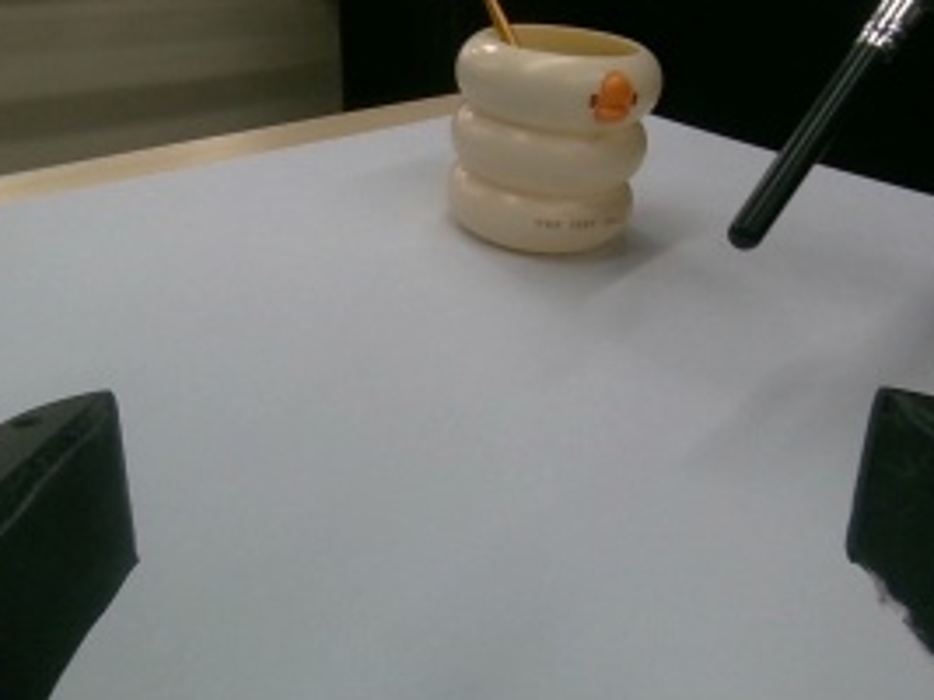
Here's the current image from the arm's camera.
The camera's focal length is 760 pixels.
Planning a pinch grasp: is the cup narrower than the 60 mm finger gap? (yes/no)
No.
Quick one: depth of the black pen?
About 234 mm.
